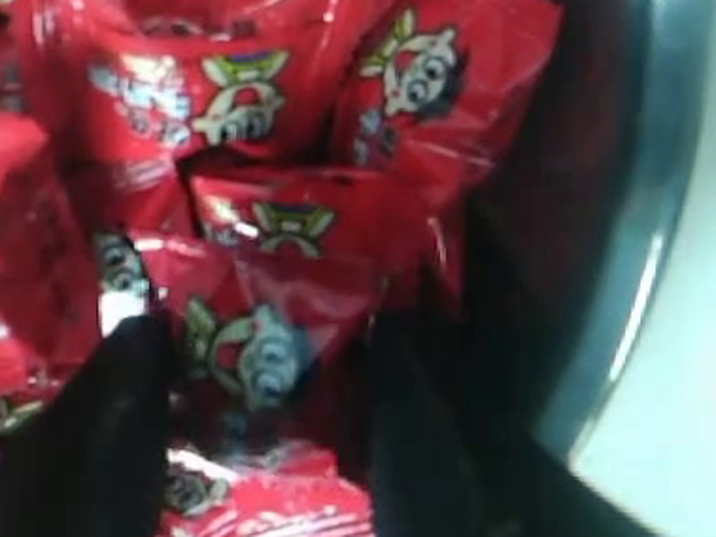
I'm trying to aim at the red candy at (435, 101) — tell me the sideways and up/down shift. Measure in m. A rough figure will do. 0.02 meters right, then 0.04 meters up
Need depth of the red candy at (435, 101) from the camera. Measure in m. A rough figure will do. 0.11 meters
